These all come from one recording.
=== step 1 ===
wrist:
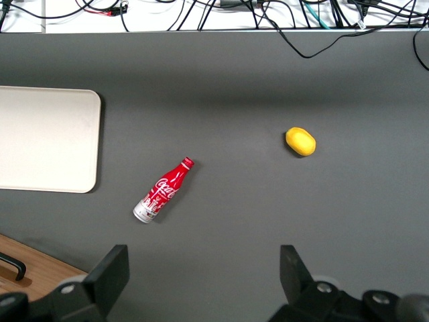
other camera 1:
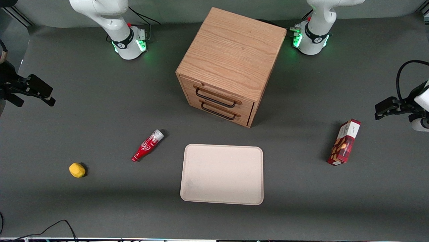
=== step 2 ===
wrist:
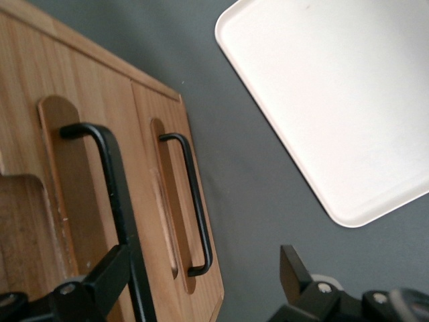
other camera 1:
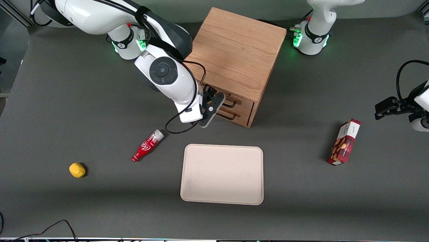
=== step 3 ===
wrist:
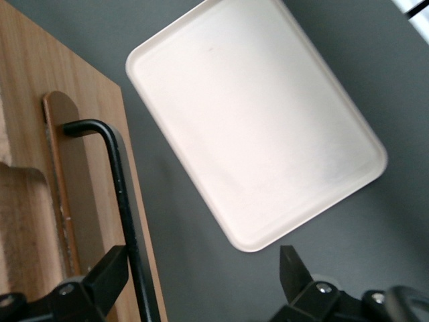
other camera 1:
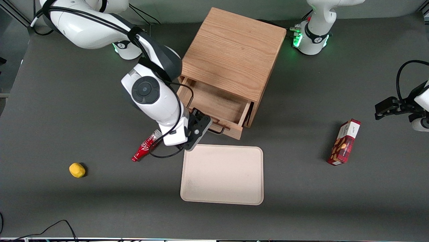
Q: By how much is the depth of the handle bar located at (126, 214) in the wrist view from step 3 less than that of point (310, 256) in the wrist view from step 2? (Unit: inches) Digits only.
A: 10.0
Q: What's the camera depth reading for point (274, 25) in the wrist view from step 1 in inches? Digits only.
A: 26.9
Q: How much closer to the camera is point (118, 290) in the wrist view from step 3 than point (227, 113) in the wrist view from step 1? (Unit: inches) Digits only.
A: 21.7
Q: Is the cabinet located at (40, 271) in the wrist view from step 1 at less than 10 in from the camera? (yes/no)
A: no
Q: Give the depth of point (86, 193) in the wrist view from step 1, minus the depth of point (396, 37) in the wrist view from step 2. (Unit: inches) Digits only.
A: 12.5
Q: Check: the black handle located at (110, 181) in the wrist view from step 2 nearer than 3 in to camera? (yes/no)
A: no
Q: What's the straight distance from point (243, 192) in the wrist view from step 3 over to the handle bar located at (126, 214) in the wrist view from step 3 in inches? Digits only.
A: 11.2
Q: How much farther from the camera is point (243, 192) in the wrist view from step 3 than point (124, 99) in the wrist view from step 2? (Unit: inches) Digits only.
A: 7.0
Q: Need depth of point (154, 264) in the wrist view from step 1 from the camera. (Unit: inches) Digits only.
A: 26.3
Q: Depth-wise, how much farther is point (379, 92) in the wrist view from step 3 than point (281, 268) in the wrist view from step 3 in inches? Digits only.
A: 10.5
